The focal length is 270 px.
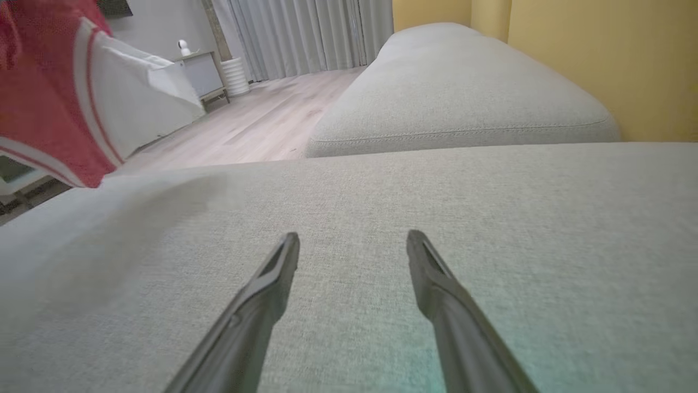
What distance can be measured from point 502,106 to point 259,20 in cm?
381.4

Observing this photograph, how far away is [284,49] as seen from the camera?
336.8 centimetres

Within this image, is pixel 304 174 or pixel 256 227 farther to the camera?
pixel 304 174

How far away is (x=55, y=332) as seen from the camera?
0.172 m

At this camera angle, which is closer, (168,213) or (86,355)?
(86,355)

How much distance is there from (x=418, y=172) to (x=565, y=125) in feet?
1.032

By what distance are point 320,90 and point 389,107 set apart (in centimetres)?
220.0

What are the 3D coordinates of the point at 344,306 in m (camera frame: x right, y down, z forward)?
(-0.003, 0.048, 0.148)

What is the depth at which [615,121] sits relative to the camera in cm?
41.1

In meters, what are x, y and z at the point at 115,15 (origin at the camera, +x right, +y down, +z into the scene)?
(-1.764, -1.536, 1.910)

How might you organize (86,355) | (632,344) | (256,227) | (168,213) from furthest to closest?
(168,213)
(256,227)
(86,355)
(632,344)

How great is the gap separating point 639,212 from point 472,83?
44.5cm

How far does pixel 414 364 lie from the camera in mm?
119

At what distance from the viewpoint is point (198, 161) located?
1.528 m

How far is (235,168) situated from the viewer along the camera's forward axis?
1.190 ft

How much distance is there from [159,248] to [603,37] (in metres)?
0.797

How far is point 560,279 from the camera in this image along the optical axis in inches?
5.51

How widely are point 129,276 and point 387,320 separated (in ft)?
0.656

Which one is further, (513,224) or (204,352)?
(513,224)

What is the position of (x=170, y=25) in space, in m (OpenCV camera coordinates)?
(-1.660, -1.795, 2.411)

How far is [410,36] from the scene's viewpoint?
155.7cm

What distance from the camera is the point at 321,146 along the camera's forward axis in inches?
20.31

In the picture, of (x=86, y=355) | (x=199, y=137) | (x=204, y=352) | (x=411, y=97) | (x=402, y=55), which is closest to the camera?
(x=204, y=352)
